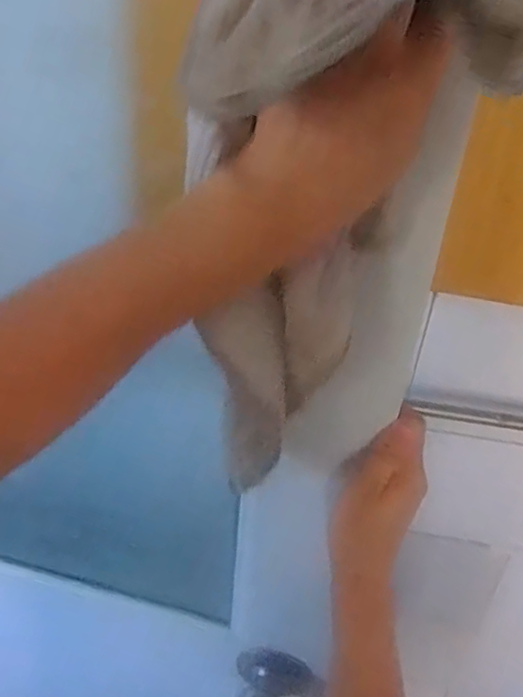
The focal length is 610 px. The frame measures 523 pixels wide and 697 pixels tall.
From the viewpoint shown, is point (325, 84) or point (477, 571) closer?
point (325, 84)

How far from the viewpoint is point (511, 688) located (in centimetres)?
81.6

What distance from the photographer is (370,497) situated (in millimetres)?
398

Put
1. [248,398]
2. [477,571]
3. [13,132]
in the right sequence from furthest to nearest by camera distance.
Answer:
[477,571]
[13,132]
[248,398]

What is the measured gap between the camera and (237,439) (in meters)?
0.396

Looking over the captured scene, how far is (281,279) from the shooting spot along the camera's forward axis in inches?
12.66

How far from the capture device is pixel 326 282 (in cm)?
31.3

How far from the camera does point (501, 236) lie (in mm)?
413

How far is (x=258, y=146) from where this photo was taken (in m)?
0.263

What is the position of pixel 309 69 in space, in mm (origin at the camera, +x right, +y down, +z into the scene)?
(17, -98, 202)

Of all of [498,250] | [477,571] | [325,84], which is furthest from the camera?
[477,571]

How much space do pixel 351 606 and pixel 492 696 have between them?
1.899 feet

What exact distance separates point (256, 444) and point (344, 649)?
139mm

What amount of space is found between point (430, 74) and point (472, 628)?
2.253 ft

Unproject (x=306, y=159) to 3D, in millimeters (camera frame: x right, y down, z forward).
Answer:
(19, -79, 246)

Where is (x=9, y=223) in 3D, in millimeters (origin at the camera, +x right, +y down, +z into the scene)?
(-224, -114, 553)

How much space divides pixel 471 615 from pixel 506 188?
1.742ft

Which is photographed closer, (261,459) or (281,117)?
(281,117)

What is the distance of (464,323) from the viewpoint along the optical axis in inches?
19.59

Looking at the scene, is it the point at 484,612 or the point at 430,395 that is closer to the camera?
the point at 430,395

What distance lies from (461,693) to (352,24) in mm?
878

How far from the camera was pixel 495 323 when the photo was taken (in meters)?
0.492

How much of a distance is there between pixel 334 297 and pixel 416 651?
64.0cm
